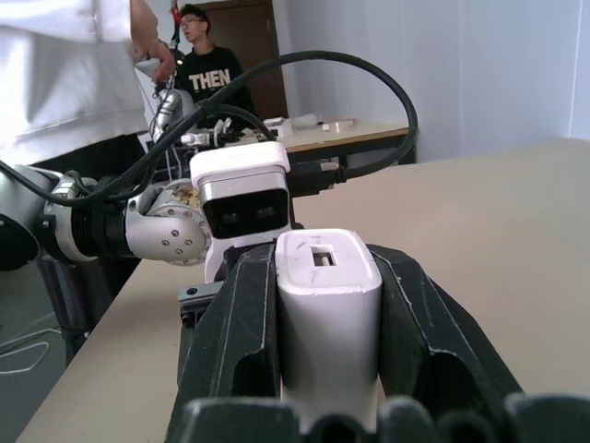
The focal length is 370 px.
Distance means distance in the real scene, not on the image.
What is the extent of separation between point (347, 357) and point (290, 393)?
0.60 inches

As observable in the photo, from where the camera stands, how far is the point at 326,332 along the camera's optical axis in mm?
74

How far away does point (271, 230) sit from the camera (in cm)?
20.4

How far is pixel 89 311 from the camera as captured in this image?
0.98 metres

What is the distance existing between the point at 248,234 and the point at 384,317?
0.14 meters

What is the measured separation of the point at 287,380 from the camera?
0.08 meters

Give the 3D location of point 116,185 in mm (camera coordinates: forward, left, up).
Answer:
(236, 113, 23)

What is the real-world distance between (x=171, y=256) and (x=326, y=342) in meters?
0.24

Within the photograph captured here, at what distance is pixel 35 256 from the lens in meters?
0.29

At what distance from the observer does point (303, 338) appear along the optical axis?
0.07m

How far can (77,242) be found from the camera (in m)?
0.28

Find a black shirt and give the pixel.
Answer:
(210,73)

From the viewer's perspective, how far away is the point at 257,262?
0.08 meters

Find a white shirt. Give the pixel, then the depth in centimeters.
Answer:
[64,75], 84.3 centimeters

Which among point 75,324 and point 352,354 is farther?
point 75,324

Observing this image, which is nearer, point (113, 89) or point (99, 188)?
point (99, 188)

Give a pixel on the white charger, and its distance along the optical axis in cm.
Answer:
(327, 315), 7.2 cm

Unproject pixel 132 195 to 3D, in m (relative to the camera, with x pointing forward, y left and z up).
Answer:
(0.277, 0.120, 0.020)
